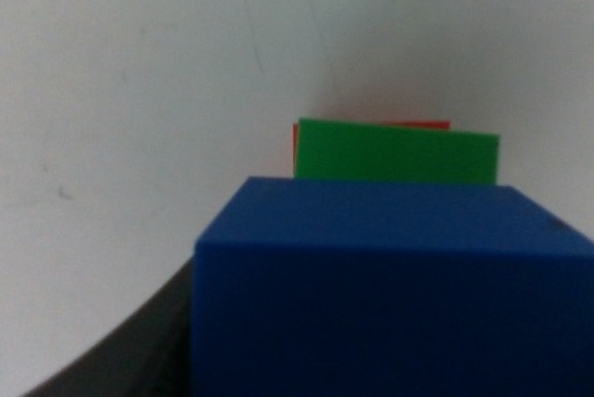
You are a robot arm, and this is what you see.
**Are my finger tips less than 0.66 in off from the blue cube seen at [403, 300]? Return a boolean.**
false

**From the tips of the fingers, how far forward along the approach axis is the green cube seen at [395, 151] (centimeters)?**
6.5 cm

